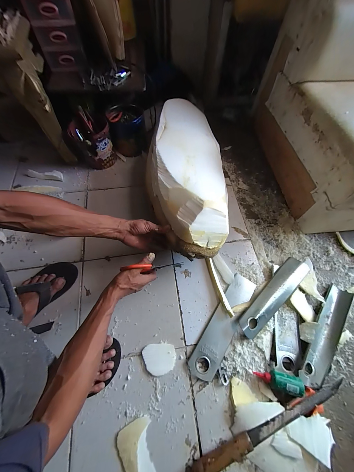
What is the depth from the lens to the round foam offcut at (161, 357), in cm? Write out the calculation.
Edge pixels: (141, 355), (176, 355)
Real size parallel to the image plane: about 9.5 cm
Apparent size = 176 - 141 = 35 px
Focal length: about 190 px
Distance from the camera = focal length * real size / apparent size = 190 * 9.5 / 35 = 51.6 cm
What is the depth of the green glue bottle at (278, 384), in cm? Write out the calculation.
Edge pixels: (252, 371), (305, 390)
Real size parallel to the image plane: about 14.5 cm
Apparent size = sqrt((305 - 252)^2 + (390 - 371)^2) = 56 px
Distance from the camera = focal length * real size / apparent size = 190 * 14.5 / 56 = 49.2 cm
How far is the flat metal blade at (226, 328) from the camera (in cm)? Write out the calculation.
Edge pixels: (245, 278), (196, 378)
Real size parallel to the image plane: about 33.0 cm
Apparent size = sqrt((245 - 196)^2 + (378 - 278)^2) = 111 px
Distance from the camera = focal length * real size / apparent size = 190 * 33.0 / 111 = 56.5 cm
